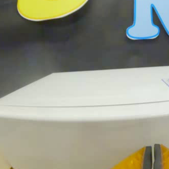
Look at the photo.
Q1. Compared with the surface at (24, 112), is the microwave at (125, 126) farther from the camera?
A1. no

Q2. Tell me the distance from the camera to the surface at (83, 79). Answer in cm.
A2. 34.2

Q3. If you measured straight from the surface at (128, 93) to the microwave at (125, 126) with a ruler, what would you get (cm)?
A3. 7.7

Q4. Determine whether the surface at (129, 145) is positioned at a distance of less than 20 centimeters from the camera.
A4. yes

Q5. Let me know the depth of the surface at (17, 58). Answer in cm.
A5. 58.6

Q6. What's the as-the-crow-flies distance from the surface at (24, 112) to the surface at (83, 79) (cm)?
A6. 17.2

Q7. Tell me which of the surface at (158, 40) and the surface at (128, 93) sits nearer to the lens.
A7. surface at (128, 93)

